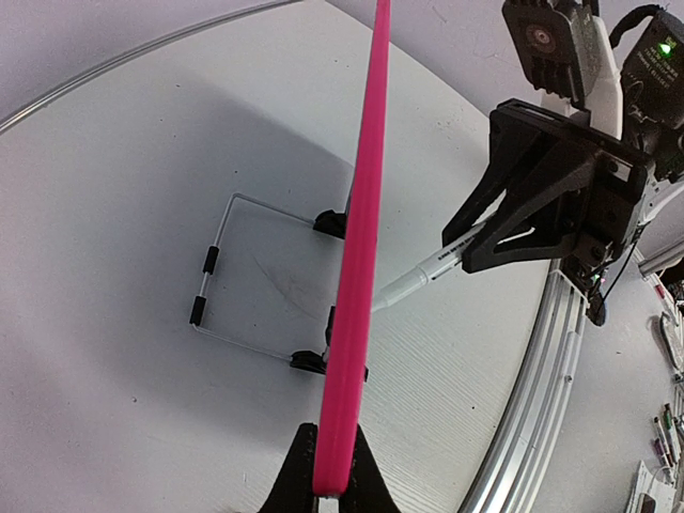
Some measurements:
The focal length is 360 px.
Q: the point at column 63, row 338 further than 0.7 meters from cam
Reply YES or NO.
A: NO
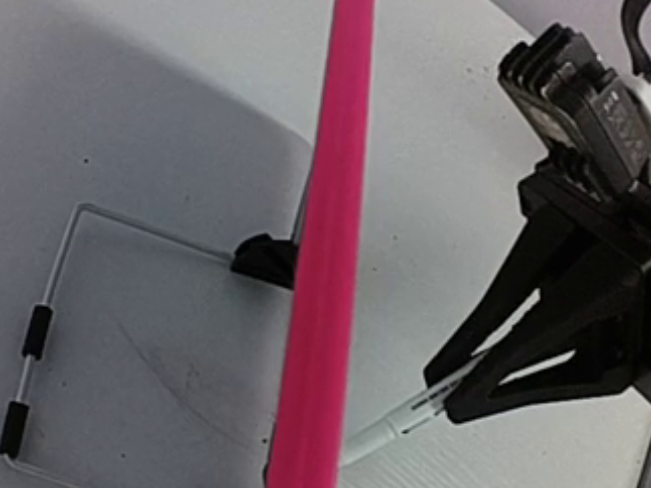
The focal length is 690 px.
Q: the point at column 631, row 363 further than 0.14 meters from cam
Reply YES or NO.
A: YES
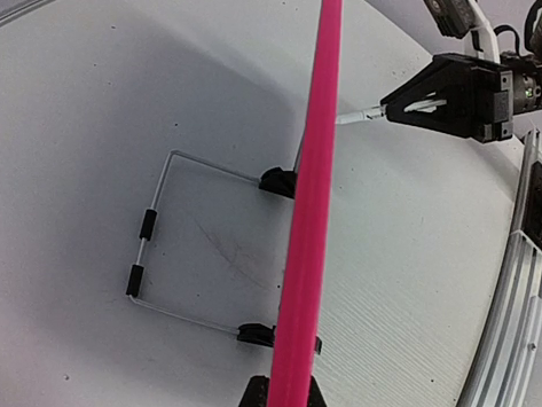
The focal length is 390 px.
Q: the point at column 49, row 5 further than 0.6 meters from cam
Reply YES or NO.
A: NO
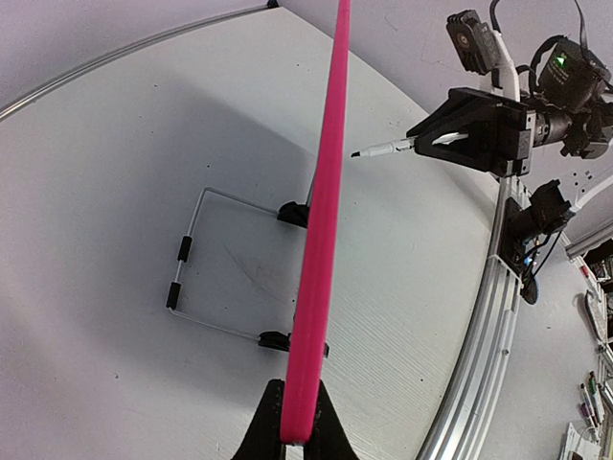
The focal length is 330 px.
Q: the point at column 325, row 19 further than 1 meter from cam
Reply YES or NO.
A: NO
